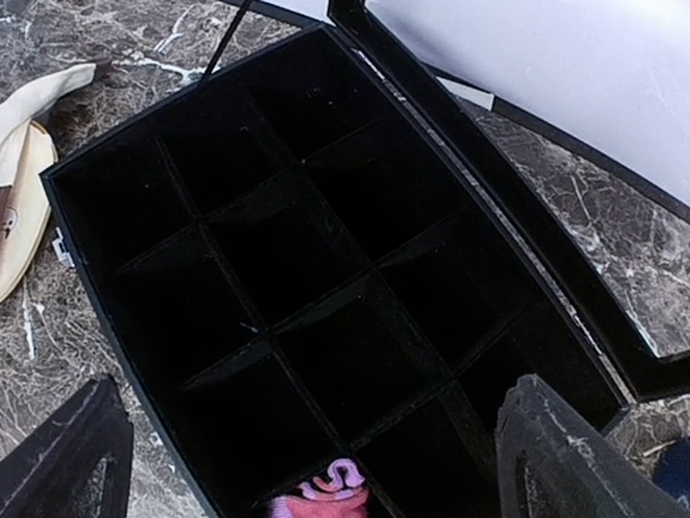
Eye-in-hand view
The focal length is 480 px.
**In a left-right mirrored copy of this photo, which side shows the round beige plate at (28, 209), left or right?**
right

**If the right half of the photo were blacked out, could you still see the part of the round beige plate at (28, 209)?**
yes

